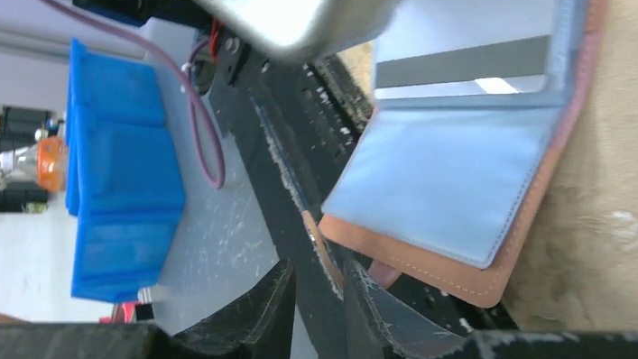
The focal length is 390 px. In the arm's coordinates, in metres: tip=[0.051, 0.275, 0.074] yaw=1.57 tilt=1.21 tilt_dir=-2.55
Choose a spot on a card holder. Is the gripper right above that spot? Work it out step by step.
Card holder: pixel (395, 249)
Where the gripper would land: (388, 265)
Offset right in the image ≈ 0.004 m
Offset up in the image ≈ 0.007 m
Image right, in the arm's axes = (cos(yaw), sin(yaw)) = (cos(1.57), sin(1.57)) = (0.001, 1.000)
Image up, in the arm's axes = (-sin(yaw), cos(yaw)) = (-1.000, 0.001)
Move = offset right × image right + offset up × image up = 0.004 × (0.001, 1.000) + 0.007 × (-1.000, 0.001) = (-0.007, 0.004) m
New position = tip + move = (0.051, 0.275) + (-0.007, 0.004) = (0.044, 0.279) m
Distance to move = √((-0.007)² + 0.004²) = 0.008 m
Lined up (within 0.02 m)? 0.008 < 0.02, so yes
